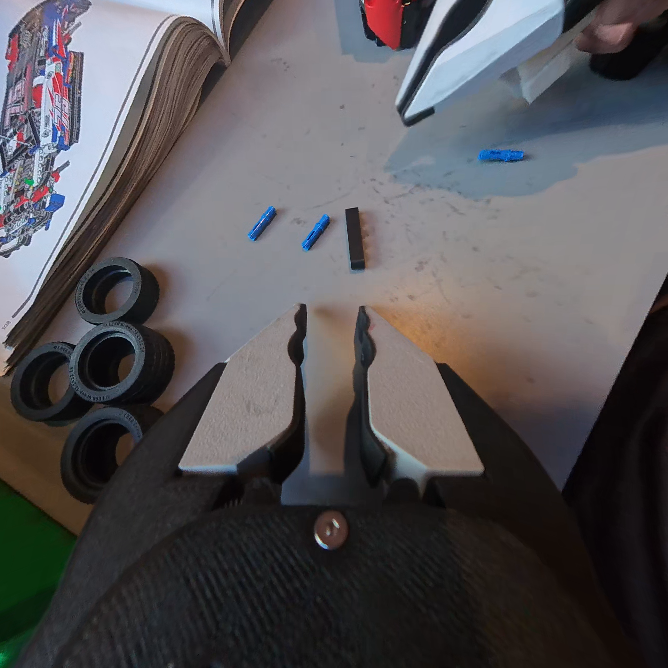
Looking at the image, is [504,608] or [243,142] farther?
[243,142]

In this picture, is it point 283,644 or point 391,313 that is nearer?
point 283,644

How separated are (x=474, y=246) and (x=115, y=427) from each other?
8.52 inches

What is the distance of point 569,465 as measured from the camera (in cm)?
12.6

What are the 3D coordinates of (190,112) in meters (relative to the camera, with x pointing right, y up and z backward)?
(-0.105, 0.162, -0.205)

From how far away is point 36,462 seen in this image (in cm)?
15.5

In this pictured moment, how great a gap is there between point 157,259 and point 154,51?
4.85 inches

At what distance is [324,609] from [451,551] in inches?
0.88

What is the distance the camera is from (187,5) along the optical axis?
199 mm

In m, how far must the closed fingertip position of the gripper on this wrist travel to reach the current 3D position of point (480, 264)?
0.09

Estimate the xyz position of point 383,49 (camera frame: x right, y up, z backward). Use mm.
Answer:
(36, 206, -203)

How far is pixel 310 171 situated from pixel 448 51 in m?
0.09

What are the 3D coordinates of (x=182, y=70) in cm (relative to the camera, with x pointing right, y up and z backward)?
(-10.1, 17.6, -18.7)

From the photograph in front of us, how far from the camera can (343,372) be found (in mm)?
149

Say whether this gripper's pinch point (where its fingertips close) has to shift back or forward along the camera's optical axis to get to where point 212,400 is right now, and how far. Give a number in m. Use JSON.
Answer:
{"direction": "back", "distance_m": 0.072}

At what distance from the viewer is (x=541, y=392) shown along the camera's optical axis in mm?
135

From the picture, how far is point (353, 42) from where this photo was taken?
208 mm

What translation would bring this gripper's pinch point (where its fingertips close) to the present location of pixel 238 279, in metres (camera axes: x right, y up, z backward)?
(-0.058, 0.018, -0.018)

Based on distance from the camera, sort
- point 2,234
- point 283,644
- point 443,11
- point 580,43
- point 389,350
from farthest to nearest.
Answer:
point 2,234, point 580,43, point 443,11, point 389,350, point 283,644

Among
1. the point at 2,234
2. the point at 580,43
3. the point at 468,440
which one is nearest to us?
the point at 468,440

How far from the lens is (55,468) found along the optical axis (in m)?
0.15

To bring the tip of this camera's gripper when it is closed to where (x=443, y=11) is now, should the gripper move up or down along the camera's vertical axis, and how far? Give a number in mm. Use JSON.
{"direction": "up", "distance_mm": 127}

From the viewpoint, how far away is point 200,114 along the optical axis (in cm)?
20.8

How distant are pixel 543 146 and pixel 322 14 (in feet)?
0.65

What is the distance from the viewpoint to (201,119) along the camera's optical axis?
20.6 centimetres

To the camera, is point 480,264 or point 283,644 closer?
point 283,644

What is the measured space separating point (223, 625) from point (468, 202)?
0.20 metres
